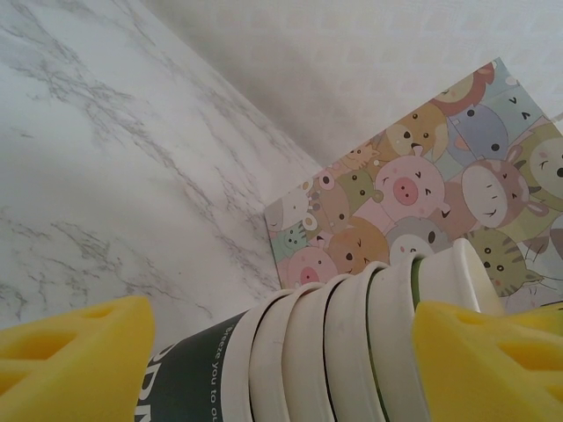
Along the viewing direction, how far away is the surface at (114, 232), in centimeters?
24.7 cm or so.
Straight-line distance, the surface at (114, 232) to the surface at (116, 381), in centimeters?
About 19.0 cm, straight-line.
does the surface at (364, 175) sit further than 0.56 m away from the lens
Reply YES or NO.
NO
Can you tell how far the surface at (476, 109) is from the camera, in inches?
Depth: 10.9 in.
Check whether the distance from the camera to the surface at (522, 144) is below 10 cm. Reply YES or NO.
NO
